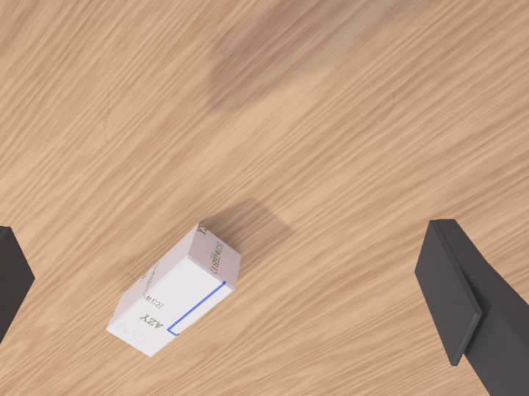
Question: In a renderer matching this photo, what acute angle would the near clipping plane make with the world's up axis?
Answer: 60°

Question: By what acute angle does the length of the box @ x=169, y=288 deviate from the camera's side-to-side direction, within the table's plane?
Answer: 47°

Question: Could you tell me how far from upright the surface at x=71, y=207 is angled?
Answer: 90°

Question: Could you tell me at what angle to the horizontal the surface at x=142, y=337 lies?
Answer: 0°

